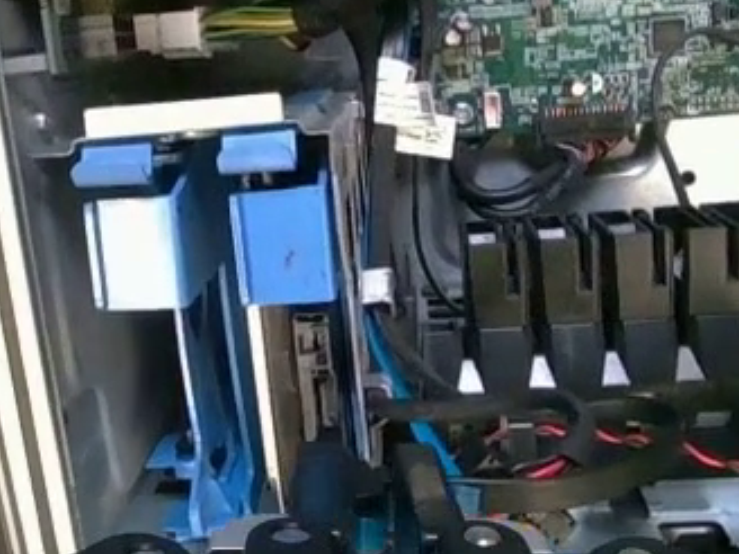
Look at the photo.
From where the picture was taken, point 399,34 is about 267 millimetres away.
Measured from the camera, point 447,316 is 337 millimetres away.
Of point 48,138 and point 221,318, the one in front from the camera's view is point 48,138.
